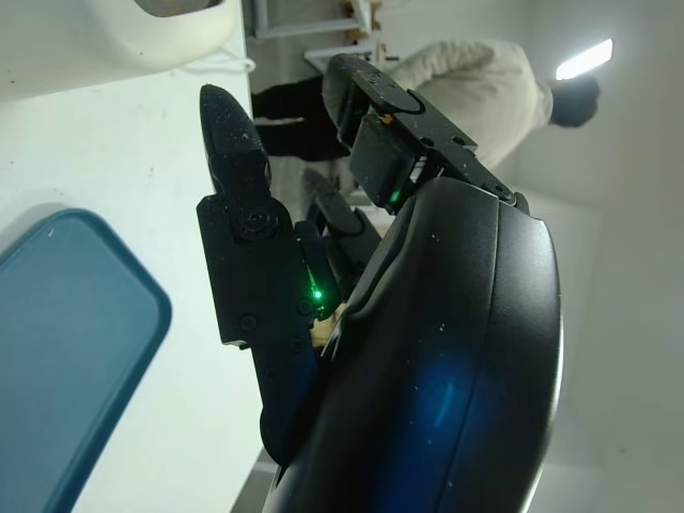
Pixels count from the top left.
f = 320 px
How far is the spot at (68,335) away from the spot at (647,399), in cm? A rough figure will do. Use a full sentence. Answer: The segment joining the spot at (68,335) and the spot at (647,399) has a length of 423 cm.
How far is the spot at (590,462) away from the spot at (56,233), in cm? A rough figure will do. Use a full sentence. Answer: The segment joining the spot at (590,462) and the spot at (56,233) has a length of 475 cm.
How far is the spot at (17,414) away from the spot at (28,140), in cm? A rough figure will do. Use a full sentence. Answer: The segment joining the spot at (17,414) and the spot at (28,140) has a length of 19 cm.
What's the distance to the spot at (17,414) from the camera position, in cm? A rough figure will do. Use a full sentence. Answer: The z-distance from the camera to the spot at (17,414) is 21 cm.
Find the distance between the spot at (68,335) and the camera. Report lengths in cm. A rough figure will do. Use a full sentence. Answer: The spot at (68,335) lies at roughly 25 cm from the camera.
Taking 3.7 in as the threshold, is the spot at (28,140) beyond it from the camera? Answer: yep
